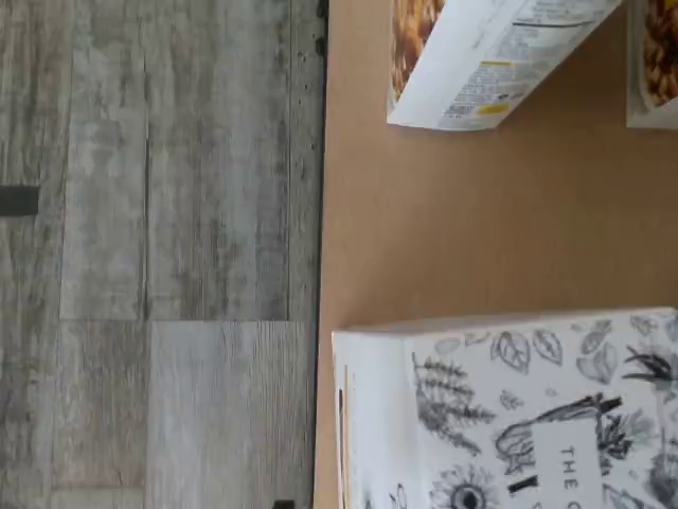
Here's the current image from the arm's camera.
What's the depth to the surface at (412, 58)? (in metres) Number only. 0.260
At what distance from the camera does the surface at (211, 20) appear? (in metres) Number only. 0.407
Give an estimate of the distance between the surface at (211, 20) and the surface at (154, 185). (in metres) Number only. 0.111
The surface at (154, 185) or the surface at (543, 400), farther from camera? surface at (154, 185)
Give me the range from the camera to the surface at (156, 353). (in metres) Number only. 0.385
